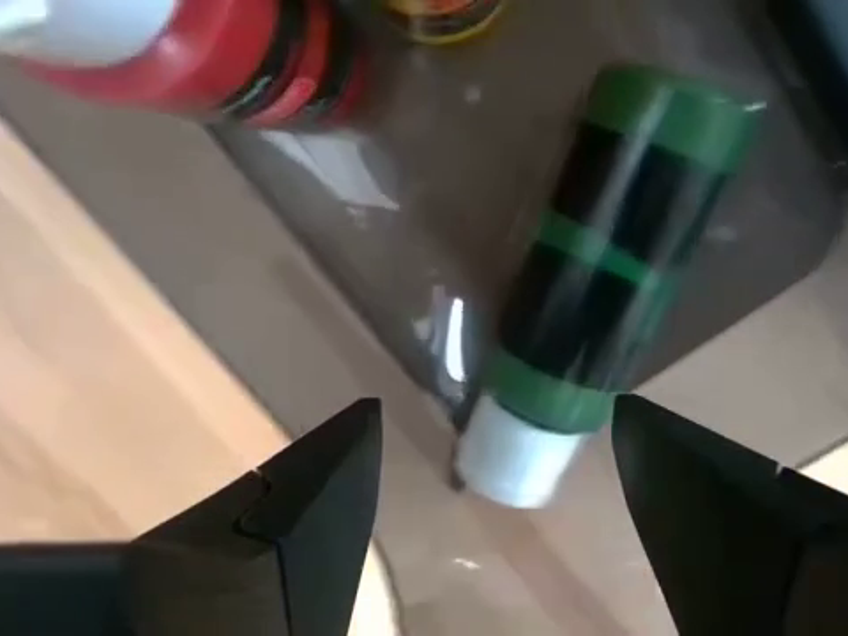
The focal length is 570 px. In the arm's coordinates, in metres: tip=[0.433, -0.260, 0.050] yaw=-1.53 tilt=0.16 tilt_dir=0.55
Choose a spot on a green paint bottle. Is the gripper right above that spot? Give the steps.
Green paint bottle: pixel (601, 290)
Where the gripper would land: (508, 371)
Gap right in the image ≈ 0.020 m
Gap up in the image ≈ 0.021 m
Image right, in the arm's axes = (cos(yaw), sin(yaw)) = (cos(-1.53), sin(-1.53)) = (0.041, -0.999)
Image up, in the arm's axes = (-sin(yaw), cos(yaw)) = (0.999, 0.041)
Move = gap right × image right + gap up × image up = 0.020 × (0.041, -0.999) + 0.021 × (0.999, 0.041) = (0.022, -0.019) m
New position = tip + move = (0.433, -0.260) + (0.022, -0.019) = (0.455, -0.279) m
Length of the move = √(0.022² + (-0.019)²) = 0.029 m
Lined up (within 0.02 m)? 0.029 ≥ 0.02, so no
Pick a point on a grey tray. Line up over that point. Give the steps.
Grey tray: pixel (707, 336)
Where the gripper would land: (508, 371)
Gap right in the image ≈ 0.055 m
Gap up in the image ≈ 0.004 m
Image right, in the arm's axes = (cos(yaw), sin(yaw)) = (cos(-1.53), sin(-1.53)) = (0.041, -0.999)
Image up, in the arm's axes = (-sin(yaw), cos(yaw)) = (0.999, 0.041)
Move = gap right × image right + gap up × image up = 0.055 × (0.041, -0.999) + 0.004 × (0.999, 0.041) = (0.006, -0.055) m
New position = tip + move = (0.433, -0.260) + (0.006, -0.055) = (0.439, -0.315) m
Length of the move = √(0.006² + (-0.055)²) = 0.055 m
Lined up already (within 0.02 m)? 0.055 ≥ 0.02, so no
